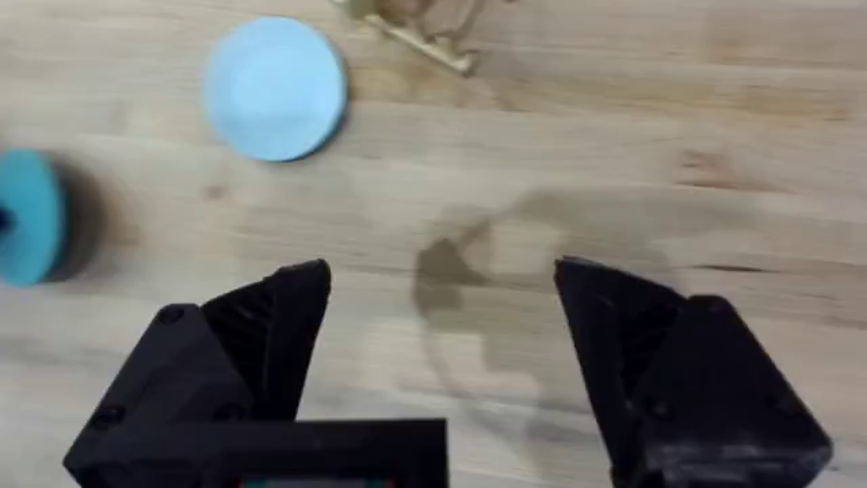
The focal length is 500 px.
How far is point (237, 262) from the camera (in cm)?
40.8
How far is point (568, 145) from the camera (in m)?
0.376
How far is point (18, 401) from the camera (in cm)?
43.5
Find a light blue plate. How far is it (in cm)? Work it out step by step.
Position in the image: (275, 79)
Opposite edges: (205, 89), (346, 89)
Size in pixels = 346 - 205 = 141 px
Actual size ≈ 11.7 cm
Depth = focal length · actual size / size in pixels = 500 · 11.7 / 141 = 41.5 cm
